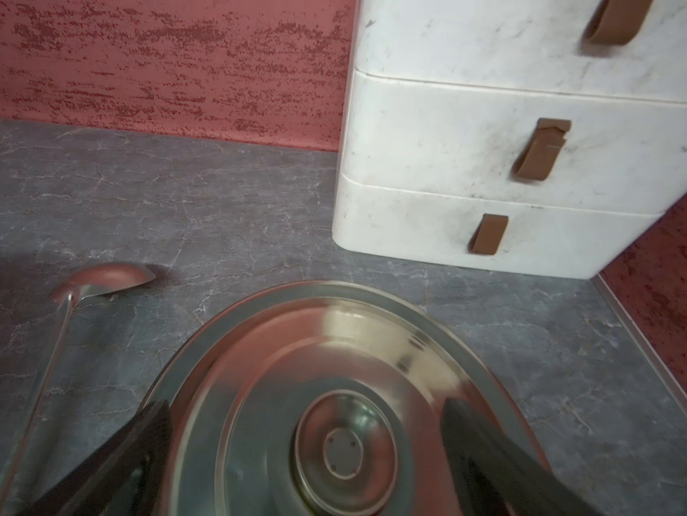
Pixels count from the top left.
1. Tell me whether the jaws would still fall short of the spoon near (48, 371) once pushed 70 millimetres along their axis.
Yes.
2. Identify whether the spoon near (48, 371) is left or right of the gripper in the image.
left
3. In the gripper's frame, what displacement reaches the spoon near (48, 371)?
186 millimetres to the left, 78 millimetres down, 88 millimetres forward.
